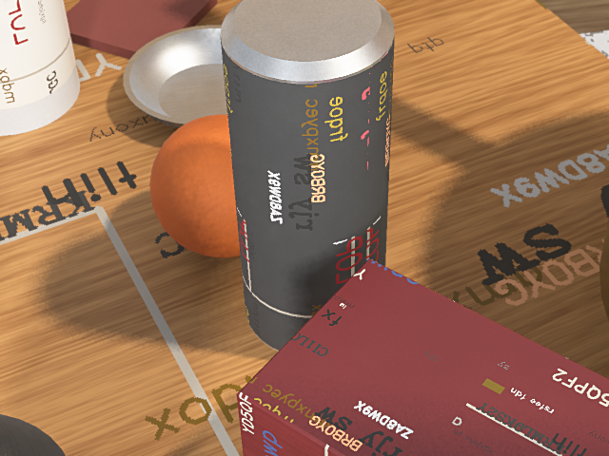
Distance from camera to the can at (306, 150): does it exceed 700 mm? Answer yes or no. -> no
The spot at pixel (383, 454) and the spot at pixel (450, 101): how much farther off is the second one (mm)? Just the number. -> 234
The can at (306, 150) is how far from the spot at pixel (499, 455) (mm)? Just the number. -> 109
